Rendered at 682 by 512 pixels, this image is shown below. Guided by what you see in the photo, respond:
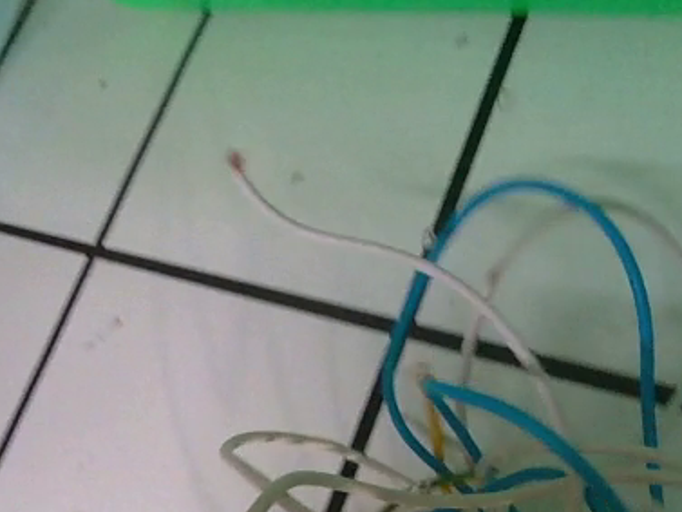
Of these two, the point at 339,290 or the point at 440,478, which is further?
the point at 339,290

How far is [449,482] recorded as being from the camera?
5.19 inches

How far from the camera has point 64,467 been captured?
0.172m

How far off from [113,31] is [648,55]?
170 millimetres

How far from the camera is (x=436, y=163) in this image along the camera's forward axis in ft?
0.545

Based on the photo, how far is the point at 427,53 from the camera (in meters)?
0.181

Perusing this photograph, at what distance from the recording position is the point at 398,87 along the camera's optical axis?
0.592ft

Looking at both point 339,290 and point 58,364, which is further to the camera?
point 58,364

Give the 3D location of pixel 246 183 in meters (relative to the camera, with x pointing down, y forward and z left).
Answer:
(-0.019, 0.187, 0.025)

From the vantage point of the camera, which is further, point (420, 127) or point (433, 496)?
point (420, 127)

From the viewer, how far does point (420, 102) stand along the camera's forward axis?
6.90 inches

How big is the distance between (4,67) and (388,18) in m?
0.159

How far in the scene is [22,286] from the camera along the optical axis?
0.686ft

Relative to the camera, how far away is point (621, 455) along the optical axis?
124 mm

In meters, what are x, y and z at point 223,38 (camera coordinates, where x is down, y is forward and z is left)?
(-0.065, 0.217, 0.035)

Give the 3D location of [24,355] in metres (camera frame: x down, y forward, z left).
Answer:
(0.028, 0.196, 0.091)

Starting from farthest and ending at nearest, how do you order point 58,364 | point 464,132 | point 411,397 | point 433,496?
point 58,364 → point 464,132 → point 411,397 → point 433,496

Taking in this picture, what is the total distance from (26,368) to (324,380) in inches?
3.75

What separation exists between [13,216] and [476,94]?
151mm

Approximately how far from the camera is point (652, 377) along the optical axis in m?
0.127

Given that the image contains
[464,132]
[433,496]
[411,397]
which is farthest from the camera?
[464,132]

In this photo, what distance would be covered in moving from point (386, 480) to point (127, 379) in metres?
0.075

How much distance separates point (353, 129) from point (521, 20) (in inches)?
1.76
